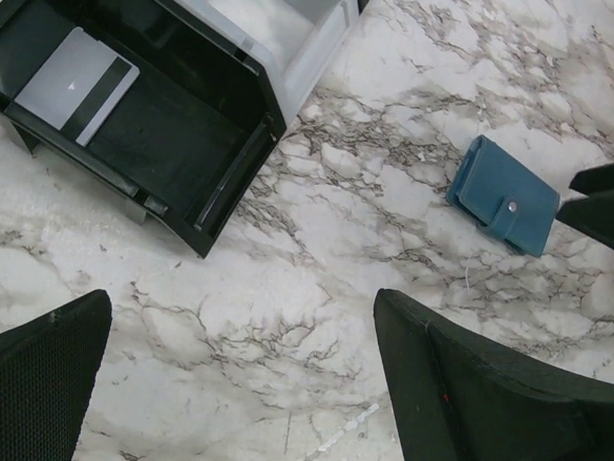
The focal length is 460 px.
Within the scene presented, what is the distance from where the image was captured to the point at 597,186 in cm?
34.6

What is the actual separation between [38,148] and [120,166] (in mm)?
57

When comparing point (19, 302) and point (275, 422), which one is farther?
point (275, 422)

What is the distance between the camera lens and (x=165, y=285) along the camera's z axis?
0.330 meters

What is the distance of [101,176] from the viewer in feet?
0.818

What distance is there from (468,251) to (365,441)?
19.5cm

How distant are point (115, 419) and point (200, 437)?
2.49 inches

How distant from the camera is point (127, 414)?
0.309 meters

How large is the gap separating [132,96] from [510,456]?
1.104ft

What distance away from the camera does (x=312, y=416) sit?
36.2cm

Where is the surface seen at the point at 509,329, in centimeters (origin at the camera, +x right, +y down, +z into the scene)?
(19.1, 9.4, 44.6)

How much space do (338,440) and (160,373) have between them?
15.5cm

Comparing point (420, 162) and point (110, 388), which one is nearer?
point (110, 388)

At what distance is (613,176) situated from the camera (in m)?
0.341

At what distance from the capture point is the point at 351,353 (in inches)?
15.00

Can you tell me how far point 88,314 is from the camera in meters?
0.123

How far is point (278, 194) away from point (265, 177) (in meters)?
0.018

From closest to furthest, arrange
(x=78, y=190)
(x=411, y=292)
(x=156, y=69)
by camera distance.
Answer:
(x=78, y=190) → (x=156, y=69) → (x=411, y=292)

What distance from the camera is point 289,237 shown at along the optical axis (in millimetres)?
372

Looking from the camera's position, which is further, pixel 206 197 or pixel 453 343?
pixel 206 197

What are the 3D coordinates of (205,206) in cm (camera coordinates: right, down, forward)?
(-7.0, -1.6, 30.5)

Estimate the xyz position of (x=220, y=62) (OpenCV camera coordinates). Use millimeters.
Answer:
(-58, -112, 301)

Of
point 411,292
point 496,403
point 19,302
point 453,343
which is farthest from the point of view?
point 411,292
